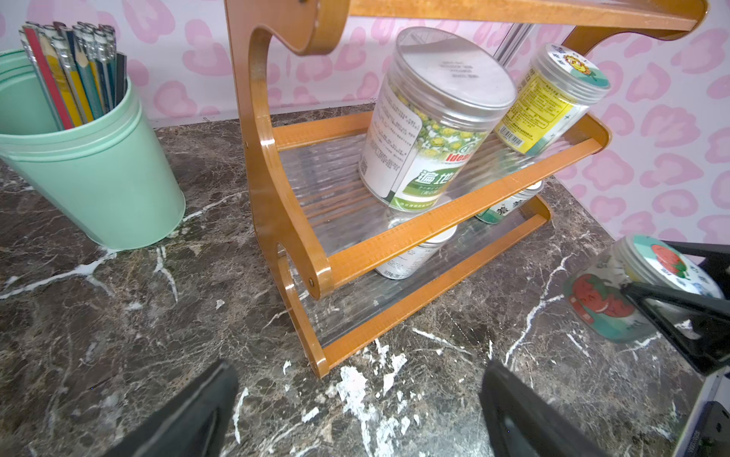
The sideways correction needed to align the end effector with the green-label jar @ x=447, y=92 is 51 mm to the right.
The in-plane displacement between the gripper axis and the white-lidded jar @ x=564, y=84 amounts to 209 mm to the right and 92 mm up.
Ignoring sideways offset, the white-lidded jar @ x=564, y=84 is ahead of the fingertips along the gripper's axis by 228 mm.
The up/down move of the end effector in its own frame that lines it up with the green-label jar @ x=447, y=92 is 87 mm up.
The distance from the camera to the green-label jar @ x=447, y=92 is 143 mm.
